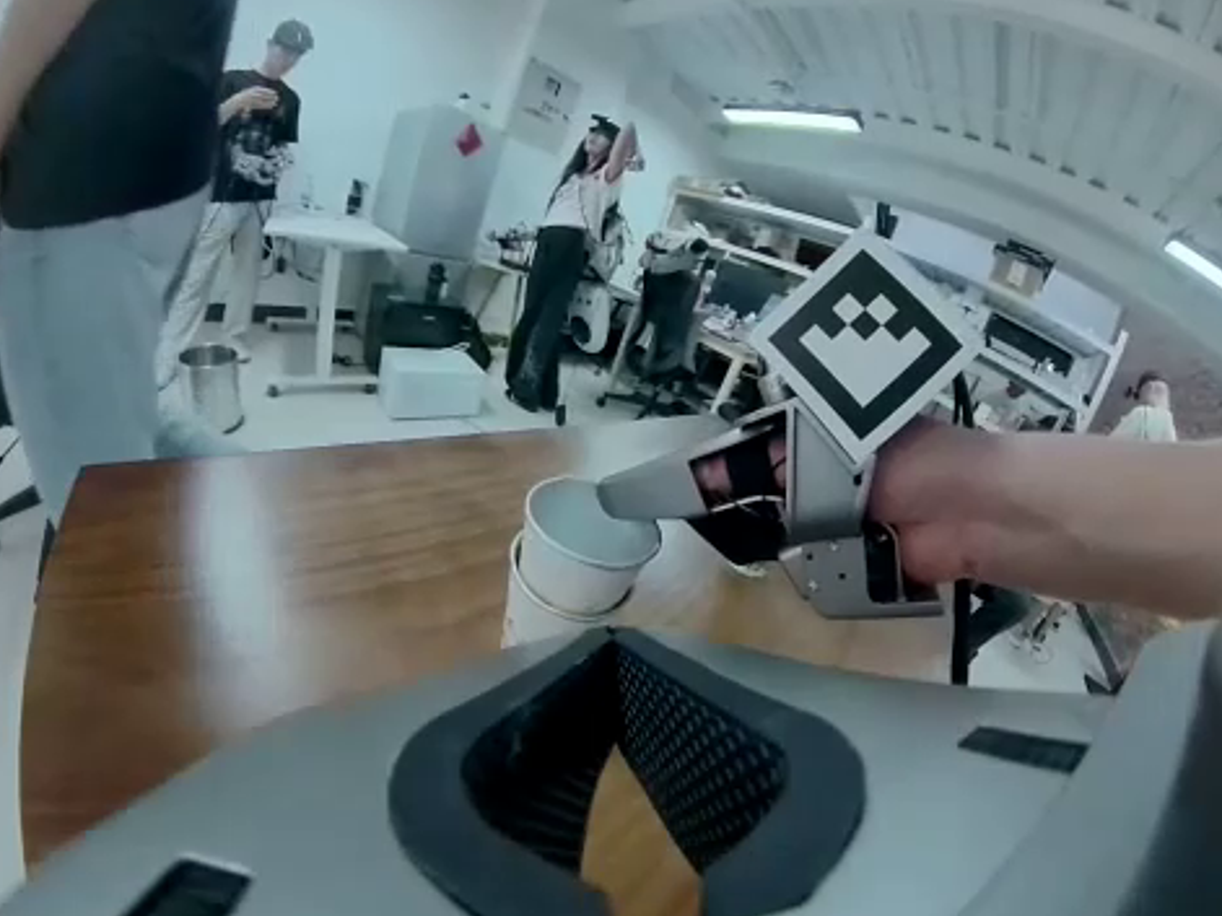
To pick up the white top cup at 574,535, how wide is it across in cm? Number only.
6

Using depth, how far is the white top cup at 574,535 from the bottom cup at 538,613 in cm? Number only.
5

